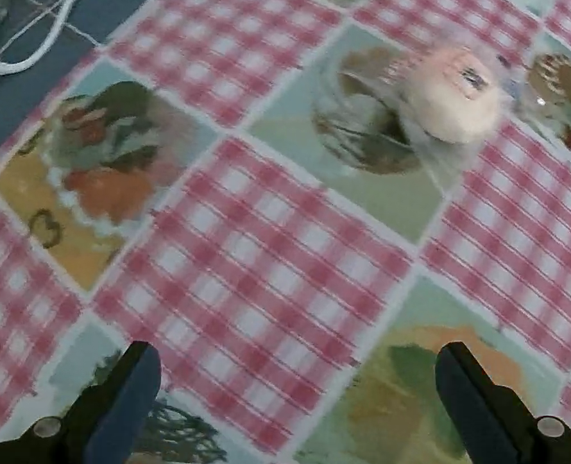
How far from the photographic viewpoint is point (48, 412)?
0.563 ft

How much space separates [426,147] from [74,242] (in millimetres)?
212

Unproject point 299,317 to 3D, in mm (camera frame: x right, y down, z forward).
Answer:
(7, 42, 191)

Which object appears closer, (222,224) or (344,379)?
(344,379)

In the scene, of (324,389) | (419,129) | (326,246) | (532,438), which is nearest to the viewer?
(532,438)

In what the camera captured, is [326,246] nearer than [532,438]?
No

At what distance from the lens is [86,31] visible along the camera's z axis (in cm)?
25.1

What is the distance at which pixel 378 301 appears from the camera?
0.194 meters

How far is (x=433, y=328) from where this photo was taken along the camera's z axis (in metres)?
0.189

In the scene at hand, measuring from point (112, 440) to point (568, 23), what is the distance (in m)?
0.412

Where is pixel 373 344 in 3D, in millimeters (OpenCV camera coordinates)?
(43, 56, 187)

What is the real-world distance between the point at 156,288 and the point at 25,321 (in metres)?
0.086

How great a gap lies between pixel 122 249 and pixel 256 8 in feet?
0.630

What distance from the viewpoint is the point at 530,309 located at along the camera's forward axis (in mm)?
192

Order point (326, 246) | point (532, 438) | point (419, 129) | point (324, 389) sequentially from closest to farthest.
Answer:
1. point (532, 438)
2. point (324, 389)
3. point (326, 246)
4. point (419, 129)

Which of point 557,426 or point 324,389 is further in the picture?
point 324,389

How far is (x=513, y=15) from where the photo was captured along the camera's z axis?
10.05 inches

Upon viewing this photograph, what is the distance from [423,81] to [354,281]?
112mm

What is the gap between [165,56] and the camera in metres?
0.240

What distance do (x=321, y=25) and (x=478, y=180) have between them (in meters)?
0.149

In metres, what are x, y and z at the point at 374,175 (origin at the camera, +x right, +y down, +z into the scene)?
(0.050, -0.032, 0.215)

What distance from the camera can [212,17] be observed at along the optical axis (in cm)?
25.1

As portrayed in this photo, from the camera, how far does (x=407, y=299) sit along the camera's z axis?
0.194 meters
